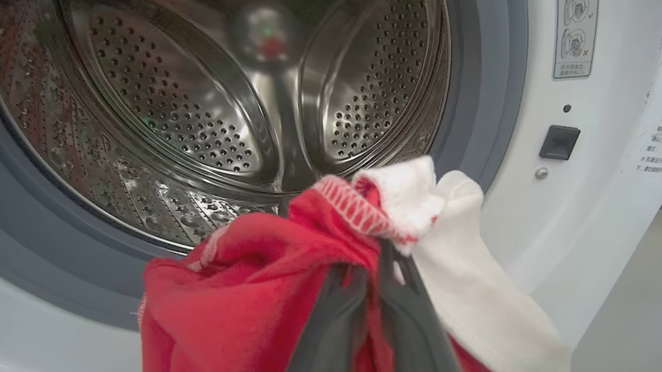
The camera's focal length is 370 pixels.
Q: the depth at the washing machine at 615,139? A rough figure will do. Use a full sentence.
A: As far as I can tell, the washing machine at 615,139 is 0.20 m from the camera.
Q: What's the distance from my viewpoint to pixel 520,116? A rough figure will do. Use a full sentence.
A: The distance between the lens and pixel 520,116 is 0.21 m.
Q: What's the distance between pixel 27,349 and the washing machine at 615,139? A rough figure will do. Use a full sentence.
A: Going straight from pixel 27,349 to the washing machine at 615,139 covers 0.41 m.
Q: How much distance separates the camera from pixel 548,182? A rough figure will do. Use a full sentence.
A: As far as I can tell, pixel 548,182 is 0.22 m from the camera.
